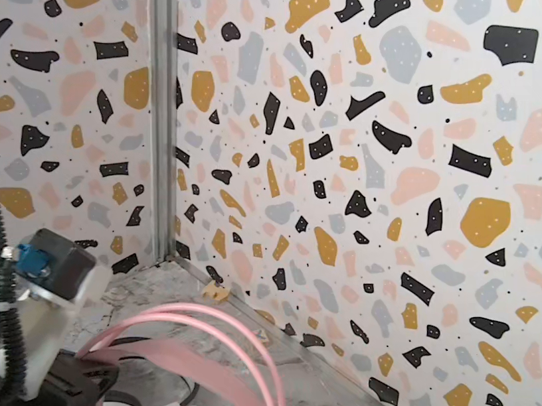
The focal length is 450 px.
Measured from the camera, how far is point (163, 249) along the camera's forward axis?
0.963 meters

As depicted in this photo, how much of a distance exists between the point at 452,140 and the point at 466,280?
0.171 m

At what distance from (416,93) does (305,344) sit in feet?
1.475

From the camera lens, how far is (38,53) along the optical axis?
704 millimetres

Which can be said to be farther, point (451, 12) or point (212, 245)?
point (212, 245)

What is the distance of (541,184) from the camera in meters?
0.472

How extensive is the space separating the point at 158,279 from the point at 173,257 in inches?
3.96

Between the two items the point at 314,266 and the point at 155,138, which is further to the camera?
the point at 155,138

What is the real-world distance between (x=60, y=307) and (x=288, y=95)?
1.535 feet

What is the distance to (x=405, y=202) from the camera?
0.591 m

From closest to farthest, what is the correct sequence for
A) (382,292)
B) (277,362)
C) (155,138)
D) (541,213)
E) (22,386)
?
(22,386), (541,213), (382,292), (277,362), (155,138)

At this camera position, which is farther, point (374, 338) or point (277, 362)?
point (277, 362)

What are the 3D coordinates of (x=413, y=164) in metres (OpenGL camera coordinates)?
(0.187, 0.045, -0.572)

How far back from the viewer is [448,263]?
22.31 inches

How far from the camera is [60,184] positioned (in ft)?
2.583

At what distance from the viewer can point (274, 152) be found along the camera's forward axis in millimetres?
727

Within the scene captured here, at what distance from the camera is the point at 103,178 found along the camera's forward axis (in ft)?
2.757

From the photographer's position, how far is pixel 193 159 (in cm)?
86.0

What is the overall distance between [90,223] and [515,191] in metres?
0.701

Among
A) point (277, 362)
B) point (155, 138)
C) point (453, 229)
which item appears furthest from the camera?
point (155, 138)

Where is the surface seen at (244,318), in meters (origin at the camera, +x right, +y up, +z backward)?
(-0.044, -0.198, -0.799)

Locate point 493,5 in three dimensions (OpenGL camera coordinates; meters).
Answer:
(0.238, 0.195, -0.475)

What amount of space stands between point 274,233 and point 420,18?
0.386m
